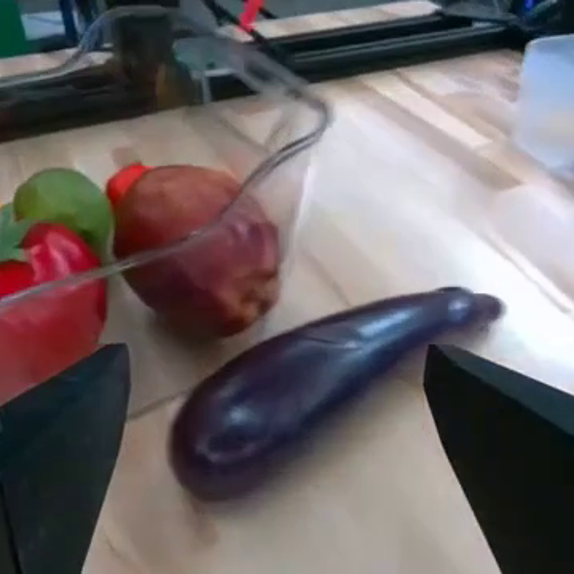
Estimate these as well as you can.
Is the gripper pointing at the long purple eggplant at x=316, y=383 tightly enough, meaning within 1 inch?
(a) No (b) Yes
(a)
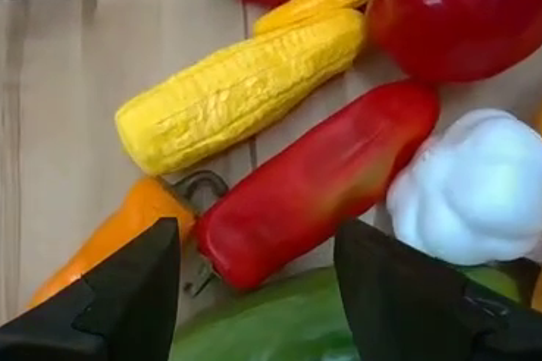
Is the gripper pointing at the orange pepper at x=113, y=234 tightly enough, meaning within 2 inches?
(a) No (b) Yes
(a)
